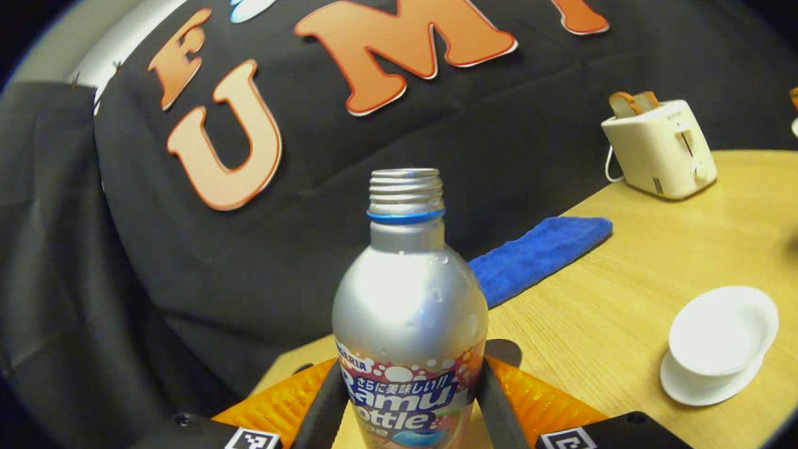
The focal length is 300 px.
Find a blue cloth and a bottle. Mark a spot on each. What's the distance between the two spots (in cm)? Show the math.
Blue cloth: pixel (511, 269), depth ≈ 39.7 cm
Bottle: pixel (408, 311), depth ≈ 8.9 cm
Gap across the image ≈ 15.0 cm
Depth gap = 39.7 − 8.9 = 30.8 cm
Straight-line distance = √(gap across the image² + depth gap²) = √(15.0² + 30.8²) = 34.3 cm
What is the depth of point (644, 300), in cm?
21.9
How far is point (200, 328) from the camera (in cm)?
57.3
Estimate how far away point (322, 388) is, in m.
0.105
